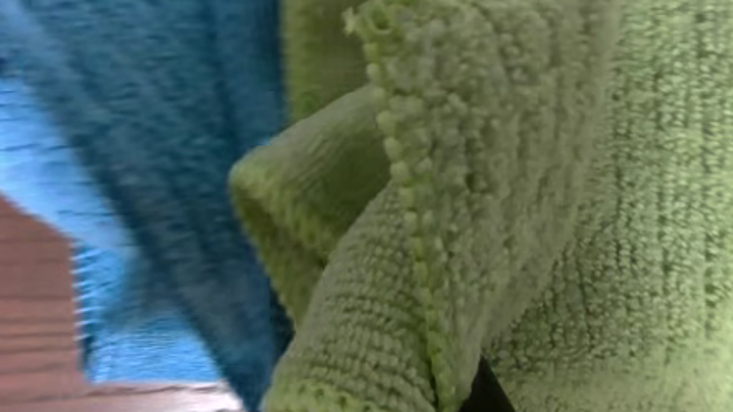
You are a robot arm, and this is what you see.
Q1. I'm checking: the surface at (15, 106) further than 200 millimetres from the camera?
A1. no

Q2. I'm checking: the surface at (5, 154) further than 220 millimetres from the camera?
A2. no

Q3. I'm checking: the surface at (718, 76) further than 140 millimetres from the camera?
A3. no

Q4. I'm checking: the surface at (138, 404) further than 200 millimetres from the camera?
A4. no

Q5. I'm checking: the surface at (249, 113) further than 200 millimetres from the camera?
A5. no

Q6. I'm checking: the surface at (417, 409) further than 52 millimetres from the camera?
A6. yes

